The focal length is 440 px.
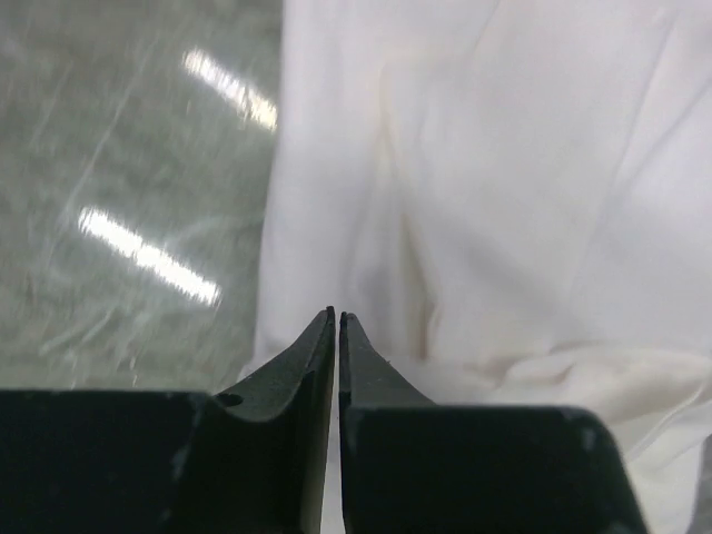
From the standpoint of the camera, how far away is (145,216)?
0.19 metres

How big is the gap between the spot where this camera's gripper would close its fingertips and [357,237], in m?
0.06

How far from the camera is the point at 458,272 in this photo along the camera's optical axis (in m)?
0.21

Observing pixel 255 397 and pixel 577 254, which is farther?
pixel 577 254

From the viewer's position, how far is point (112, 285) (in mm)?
191

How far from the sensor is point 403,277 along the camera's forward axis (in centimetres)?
20.5

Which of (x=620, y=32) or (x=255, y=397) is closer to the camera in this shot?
(x=255, y=397)

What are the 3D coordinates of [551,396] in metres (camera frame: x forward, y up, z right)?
(0.221, -0.065, 0.101)

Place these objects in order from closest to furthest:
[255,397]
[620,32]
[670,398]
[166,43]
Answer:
[255,397]
[166,43]
[620,32]
[670,398]

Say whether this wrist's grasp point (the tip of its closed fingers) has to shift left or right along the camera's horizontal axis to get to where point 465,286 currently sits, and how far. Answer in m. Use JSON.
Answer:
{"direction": "right", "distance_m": 0.059}

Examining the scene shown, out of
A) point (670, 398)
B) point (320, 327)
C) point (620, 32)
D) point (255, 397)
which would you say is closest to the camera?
point (255, 397)

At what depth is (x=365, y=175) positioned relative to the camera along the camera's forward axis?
7.61 inches

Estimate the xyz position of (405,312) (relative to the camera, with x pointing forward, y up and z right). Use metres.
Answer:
(0.207, -0.020, 0.024)

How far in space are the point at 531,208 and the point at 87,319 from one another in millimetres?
211

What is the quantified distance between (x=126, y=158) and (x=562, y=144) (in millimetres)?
194

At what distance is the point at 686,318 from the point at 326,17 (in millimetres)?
237

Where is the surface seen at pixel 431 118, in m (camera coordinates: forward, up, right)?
(0.192, 0.067, 0.034)

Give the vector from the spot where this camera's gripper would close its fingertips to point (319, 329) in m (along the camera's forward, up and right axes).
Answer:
(-0.027, 0.001, -0.004)

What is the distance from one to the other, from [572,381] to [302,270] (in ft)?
0.49

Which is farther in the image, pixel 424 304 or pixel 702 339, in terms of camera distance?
pixel 702 339

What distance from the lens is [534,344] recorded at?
0.714 ft

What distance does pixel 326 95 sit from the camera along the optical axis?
0.18 metres

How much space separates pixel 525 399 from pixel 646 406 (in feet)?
0.23

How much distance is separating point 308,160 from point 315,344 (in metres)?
0.10

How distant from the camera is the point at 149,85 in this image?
17.6cm

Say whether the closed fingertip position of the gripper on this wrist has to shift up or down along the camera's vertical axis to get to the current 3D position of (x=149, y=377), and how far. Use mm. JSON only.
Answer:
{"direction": "down", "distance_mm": 33}

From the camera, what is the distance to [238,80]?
17.9cm
